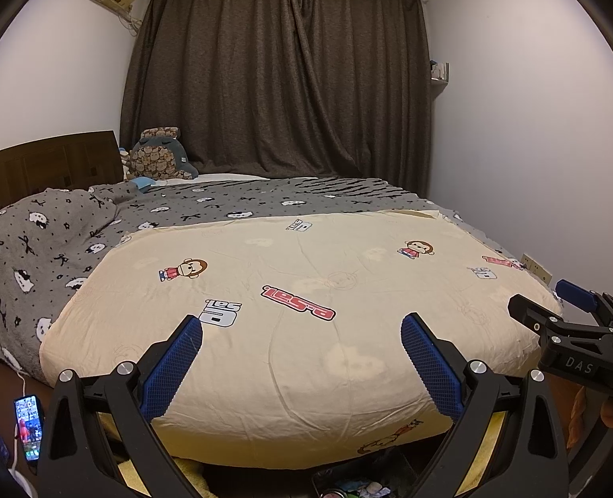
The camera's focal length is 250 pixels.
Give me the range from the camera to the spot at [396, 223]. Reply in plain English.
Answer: The distance from the camera to the spot at [396, 223] is 78.5 cm.
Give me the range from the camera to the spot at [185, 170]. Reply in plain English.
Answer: The distance from the camera to the spot at [185, 170] is 157.7 cm.
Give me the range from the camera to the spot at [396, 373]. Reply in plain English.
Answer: The distance from the camera to the spot at [396, 373] is 29.0 cm.
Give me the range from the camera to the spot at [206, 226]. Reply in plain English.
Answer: The distance from the camera to the spot at [206, 226] is 73.2 cm.
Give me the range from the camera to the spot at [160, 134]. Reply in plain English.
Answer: The distance from the camera to the spot at [160, 134] is 146.4 cm.
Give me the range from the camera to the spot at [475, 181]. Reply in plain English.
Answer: The distance from the camera to the spot at [475, 181] is 144.7 cm.
